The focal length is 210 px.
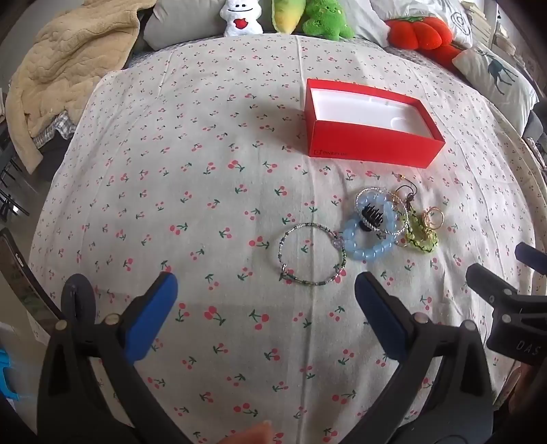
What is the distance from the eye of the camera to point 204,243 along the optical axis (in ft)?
0.61

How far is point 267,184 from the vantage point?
0.697 ft

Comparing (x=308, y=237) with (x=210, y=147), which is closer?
(x=308, y=237)

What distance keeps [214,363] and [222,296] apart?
58 mm

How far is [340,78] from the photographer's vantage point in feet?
1.05

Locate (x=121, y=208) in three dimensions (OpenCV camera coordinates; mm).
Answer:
(-172, -8, 213)

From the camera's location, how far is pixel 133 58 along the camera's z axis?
1.864 ft

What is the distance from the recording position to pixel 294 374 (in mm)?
127

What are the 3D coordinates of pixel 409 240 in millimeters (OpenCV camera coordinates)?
(149, 26, 178)

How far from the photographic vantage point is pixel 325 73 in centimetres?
32.6

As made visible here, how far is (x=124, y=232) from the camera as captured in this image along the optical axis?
19.7cm

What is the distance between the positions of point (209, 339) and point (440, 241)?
0.25 m

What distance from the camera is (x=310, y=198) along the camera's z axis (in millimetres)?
205

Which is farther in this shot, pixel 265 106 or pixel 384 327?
pixel 265 106

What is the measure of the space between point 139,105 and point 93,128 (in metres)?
0.16

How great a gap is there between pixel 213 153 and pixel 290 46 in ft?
1.09

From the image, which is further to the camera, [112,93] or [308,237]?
[112,93]
